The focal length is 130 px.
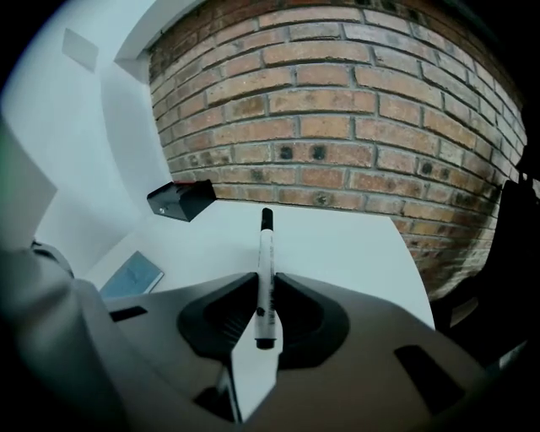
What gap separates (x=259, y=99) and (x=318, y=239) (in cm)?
34.3

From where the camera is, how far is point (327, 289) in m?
0.073

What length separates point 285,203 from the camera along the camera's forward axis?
1.223 feet

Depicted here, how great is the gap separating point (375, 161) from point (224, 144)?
15.37 inches

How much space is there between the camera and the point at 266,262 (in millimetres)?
116

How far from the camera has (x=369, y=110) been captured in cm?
18.0

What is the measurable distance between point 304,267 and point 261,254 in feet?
0.378

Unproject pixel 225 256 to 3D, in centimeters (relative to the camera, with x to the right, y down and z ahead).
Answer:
(-8.4, 8.6, 23.4)

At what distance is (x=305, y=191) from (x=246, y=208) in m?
0.176

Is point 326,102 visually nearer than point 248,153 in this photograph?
Yes

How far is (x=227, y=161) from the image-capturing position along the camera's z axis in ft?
1.168

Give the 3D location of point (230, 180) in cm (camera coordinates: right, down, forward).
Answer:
(-12.2, -10.2, 39.0)

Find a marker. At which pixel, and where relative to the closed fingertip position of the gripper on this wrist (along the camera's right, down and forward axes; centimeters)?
[266,244], offset (0.4, -2.1, 2.0)

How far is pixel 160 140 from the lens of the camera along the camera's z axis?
0.389 meters

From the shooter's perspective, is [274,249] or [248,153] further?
[248,153]

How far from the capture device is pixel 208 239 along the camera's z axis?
0.920ft

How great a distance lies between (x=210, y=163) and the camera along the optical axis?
377mm

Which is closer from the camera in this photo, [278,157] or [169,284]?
[169,284]
